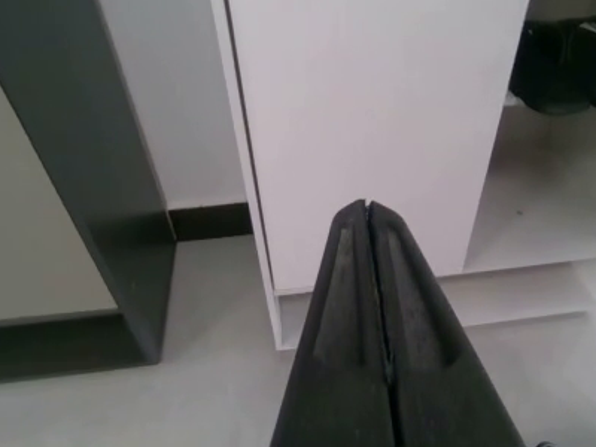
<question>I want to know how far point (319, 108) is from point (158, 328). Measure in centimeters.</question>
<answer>approx 43.5 cm</answer>
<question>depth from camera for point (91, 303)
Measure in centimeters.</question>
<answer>The camera is 60.0 cm from point (91, 303).</answer>
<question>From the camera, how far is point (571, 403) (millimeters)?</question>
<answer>Close to 621 mm.</answer>
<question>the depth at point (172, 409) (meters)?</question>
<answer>Roughly 0.660 m.</answer>
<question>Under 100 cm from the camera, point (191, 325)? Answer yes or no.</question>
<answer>yes</answer>
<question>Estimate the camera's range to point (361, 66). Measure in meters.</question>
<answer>Looks like 0.426 m.</answer>
